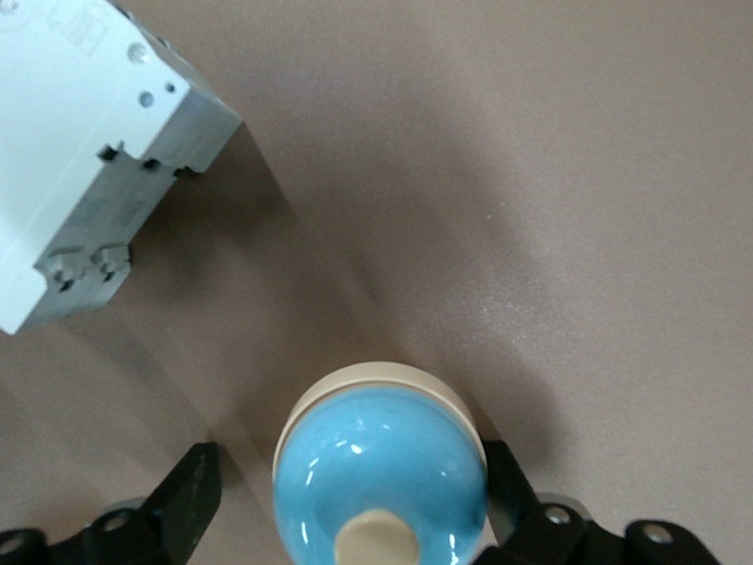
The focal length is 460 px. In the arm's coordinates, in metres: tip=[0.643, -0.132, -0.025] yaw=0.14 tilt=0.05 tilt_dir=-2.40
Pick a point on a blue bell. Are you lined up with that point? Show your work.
Blue bell: at (382, 464)
Spot straight below the gripper: (349, 450)
Offset right in the image ~ 0.013 m
Offset up in the image ~ 0.023 m, ignoring height (the point only appears below the landing spot because of the viewpoint)
Image right, in the arm's axes = (cos(yaw), sin(yaw)) = (cos(0.14), sin(0.14)) = (0.990, 0.140)
Image up, in the arm's axes = (-sin(yaw), cos(yaw)) = (-0.140, 0.990)
Move = offset right * image right + offset up * image up = 0.013 * (0.990, 0.140) + 0.023 * (-0.140, 0.990) = (0.010, 0.025) m
New position = tip + move = (0.643, -0.132) + (0.010, 0.025) = (0.653, -0.107) m
Length of the move = sqrt(0.010**2 + 0.025**2) = 0.027 m
Lined up (within 0.02 m)? 0.027 >= 0.02, so no
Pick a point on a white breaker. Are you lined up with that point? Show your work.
White breaker: at (82, 152)
Spot straight below the gripper: (349, 450)
Offset right in the image ~ -0.052 m
Offset up in the image ~ 0.097 m
Image right, in the arm's axes = (cos(yaw), sin(yaw)) = (cos(0.14), sin(0.14)) = (0.990, 0.140)
Image up, in the arm's axes = (-sin(yaw), cos(yaw)) = (-0.140, 0.990)
Move = offset right * image right + offset up * image up = -0.052 * (0.990, 0.140) + 0.097 * (-0.140, 0.990) = (-0.065, 0.089) m
New position = tip + move = (0.643, -0.132) + (-0.065, 0.089) = (0.578, -0.043) m
Length of the move = sqrt((-0.065)**2 + 0.089**2) = 0.110 m
Lined up (within 0.02 m)? 0.110 >= 0.02, so no
